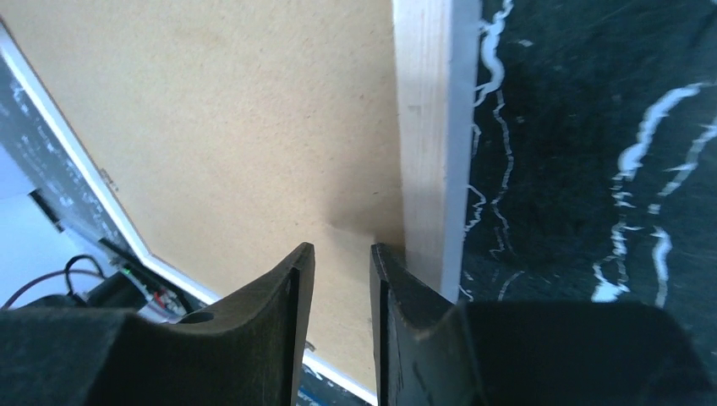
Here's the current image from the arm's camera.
Q1. Estimate the camera's range to the spot at 299,183. Answer in a sentence.
A1. The estimated depth of the spot at 299,183 from the camera is 17.0 cm.

Q2. How far does the spot at 519,276 lie from the point of view of this shot? Answer in a sentence.
A2. The estimated depth of the spot at 519,276 from the camera is 13.9 cm.

Q3. How far off is the spot at 508,169 from whoever took this picture? Answer in a sentence.
A3. The distance from the camera to the spot at 508,169 comes out to 11.7 cm.

Q4. Of the two, the spot at 184,172 and the spot at 320,74, which is closest to the camera? Answer in a sentence.
A4. Looking at the spot at 184,172 and the spot at 320,74, the camera sits closer to the spot at 320,74.

Q5. need distance the spot at 519,276 to the spot at 184,172
Answer in a sentence.
A5. The spot at 519,276 and the spot at 184,172 sit about 19.7 cm from each other.

Q6. Using depth, how far is the spot at 250,146 from the spot at 299,183? Answer in a sentence.
A6. The straight-line distance between the spot at 250,146 and the spot at 299,183 is 3.0 cm.

